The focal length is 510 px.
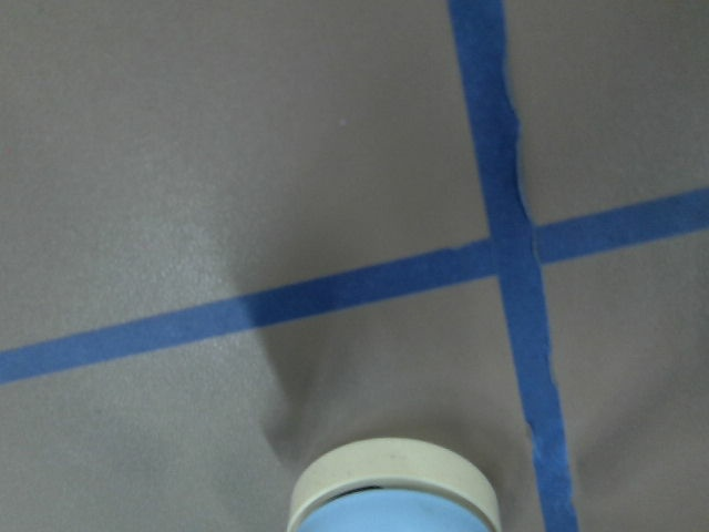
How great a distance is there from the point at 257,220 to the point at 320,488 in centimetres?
8.0

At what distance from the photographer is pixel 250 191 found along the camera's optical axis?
12.8 cm

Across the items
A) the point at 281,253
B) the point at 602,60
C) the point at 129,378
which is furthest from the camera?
the point at 129,378

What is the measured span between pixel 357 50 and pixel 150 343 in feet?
0.329

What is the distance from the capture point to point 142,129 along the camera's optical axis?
0.404 feet

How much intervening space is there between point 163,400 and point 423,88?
0.121 metres

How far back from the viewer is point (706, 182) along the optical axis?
0.123 metres

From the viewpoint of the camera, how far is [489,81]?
0.115 metres

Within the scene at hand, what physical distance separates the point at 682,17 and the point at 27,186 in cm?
15.9

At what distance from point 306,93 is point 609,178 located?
0.075 m

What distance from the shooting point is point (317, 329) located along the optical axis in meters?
0.145

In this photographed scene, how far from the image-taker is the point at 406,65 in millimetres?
114

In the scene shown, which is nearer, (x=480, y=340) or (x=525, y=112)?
(x=525, y=112)

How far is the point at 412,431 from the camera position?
6.25 inches

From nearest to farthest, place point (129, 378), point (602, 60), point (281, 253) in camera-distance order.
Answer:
1. point (602, 60)
2. point (281, 253)
3. point (129, 378)

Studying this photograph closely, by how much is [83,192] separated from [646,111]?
137 millimetres

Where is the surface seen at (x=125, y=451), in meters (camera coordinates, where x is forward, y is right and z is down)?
(0.172, -0.077, 0.062)

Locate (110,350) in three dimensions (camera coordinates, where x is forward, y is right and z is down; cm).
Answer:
(15.4, -7.3, 2.5)

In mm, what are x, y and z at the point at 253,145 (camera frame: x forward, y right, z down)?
(123, -24, -29)

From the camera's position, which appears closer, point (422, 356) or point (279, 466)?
point (422, 356)

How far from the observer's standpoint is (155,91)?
0.389 ft

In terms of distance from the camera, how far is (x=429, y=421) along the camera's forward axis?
157 millimetres

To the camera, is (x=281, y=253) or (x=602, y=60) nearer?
(x=602, y=60)
